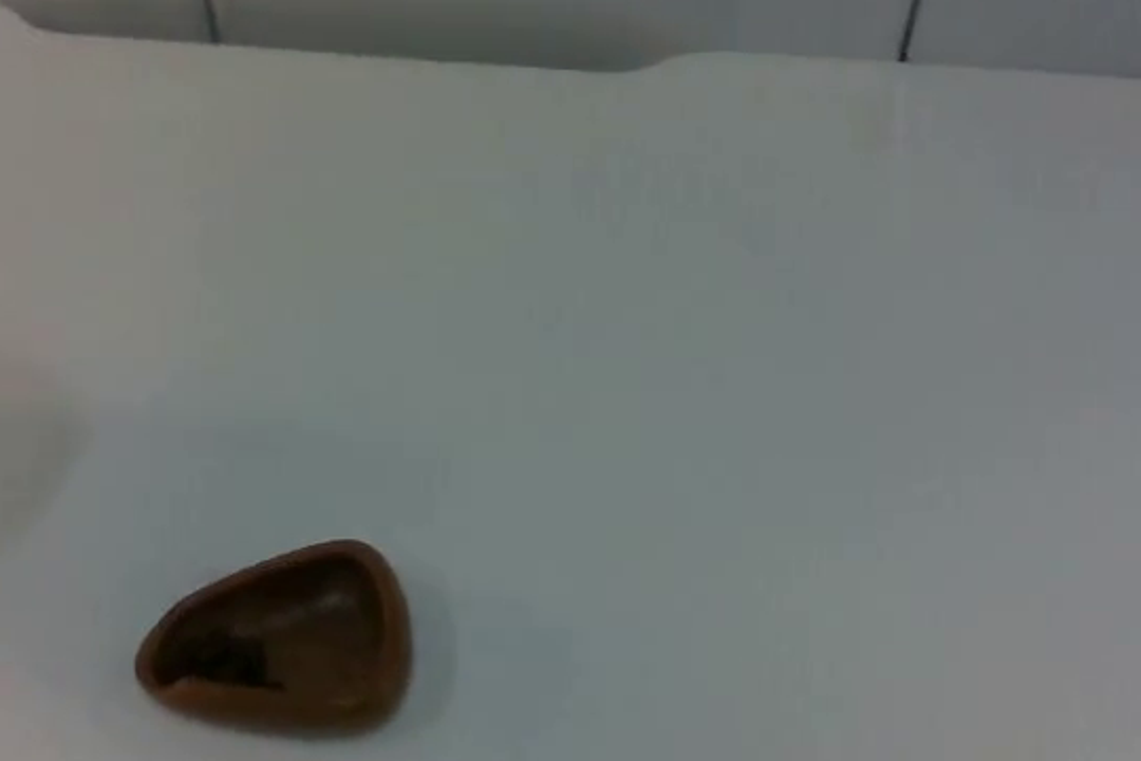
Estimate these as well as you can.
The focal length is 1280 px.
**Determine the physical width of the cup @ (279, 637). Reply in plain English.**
The width across the cup @ (279, 637) works out to 9.4 cm.

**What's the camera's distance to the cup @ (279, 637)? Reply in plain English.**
Seen from the camera, the cup @ (279, 637) lies at a depth of 46.8 cm.

